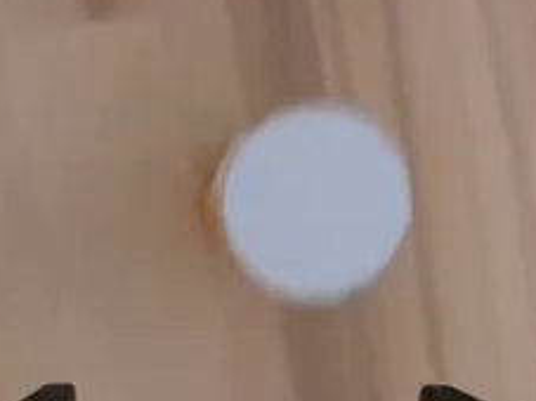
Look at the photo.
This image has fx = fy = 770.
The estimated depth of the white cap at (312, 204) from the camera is 7.2in.
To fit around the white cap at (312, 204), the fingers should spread 1.8in.
